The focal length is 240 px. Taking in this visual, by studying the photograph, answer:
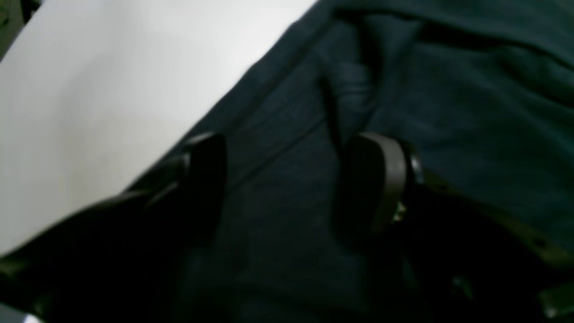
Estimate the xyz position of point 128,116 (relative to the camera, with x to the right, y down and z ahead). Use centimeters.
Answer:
(-10.1, -2.9, 14.9)

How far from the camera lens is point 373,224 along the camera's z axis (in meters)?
0.084

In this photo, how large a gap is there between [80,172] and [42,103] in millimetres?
63

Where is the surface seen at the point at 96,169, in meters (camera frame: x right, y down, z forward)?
(-0.113, 0.003, 0.140)

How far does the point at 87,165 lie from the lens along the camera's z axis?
141mm

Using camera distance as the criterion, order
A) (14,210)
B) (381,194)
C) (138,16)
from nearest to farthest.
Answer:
1. (381,194)
2. (14,210)
3. (138,16)

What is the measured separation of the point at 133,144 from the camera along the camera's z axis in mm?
143

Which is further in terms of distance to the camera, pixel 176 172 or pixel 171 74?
pixel 171 74

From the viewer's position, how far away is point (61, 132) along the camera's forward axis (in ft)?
0.491

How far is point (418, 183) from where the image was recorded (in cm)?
7.4

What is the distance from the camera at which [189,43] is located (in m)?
0.162

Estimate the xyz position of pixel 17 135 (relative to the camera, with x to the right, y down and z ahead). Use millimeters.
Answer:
(-175, -18, 152)

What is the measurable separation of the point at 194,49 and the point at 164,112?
0.048 m

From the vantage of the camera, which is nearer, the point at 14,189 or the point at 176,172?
the point at 176,172

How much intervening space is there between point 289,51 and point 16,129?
7.16 inches

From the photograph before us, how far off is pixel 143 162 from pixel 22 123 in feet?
0.310

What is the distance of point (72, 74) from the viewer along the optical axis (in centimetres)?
16.3

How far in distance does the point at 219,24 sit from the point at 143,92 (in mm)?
67

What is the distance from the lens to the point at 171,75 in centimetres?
15.5

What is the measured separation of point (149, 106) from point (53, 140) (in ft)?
0.208

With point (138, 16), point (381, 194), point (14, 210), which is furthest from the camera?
point (138, 16)

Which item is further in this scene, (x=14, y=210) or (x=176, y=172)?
(x=14, y=210)

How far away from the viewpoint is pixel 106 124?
0.487 feet
